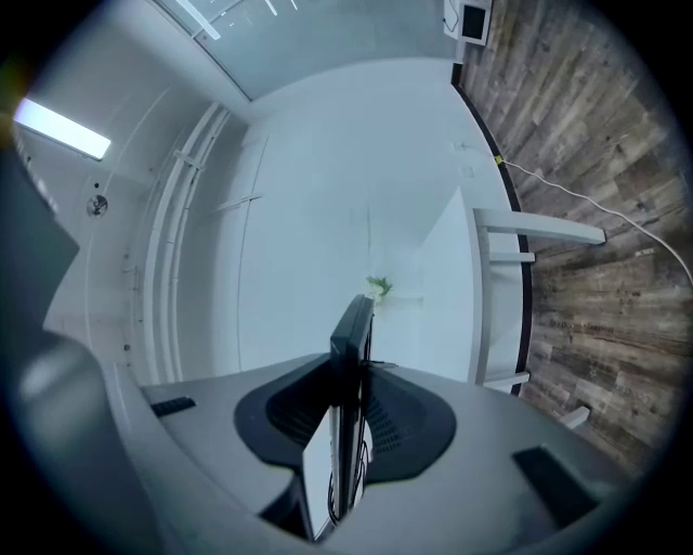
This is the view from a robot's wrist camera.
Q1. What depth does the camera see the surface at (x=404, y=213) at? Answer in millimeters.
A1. 990 millimeters.

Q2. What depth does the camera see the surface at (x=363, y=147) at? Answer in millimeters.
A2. 1116 millimeters.

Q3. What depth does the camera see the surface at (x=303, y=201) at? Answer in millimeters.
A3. 1196 millimeters.

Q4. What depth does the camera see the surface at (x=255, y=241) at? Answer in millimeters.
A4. 1288 millimeters.

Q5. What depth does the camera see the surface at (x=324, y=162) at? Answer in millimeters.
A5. 1192 millimeters.

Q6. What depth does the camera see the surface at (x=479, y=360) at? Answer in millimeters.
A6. 292 millimeters.

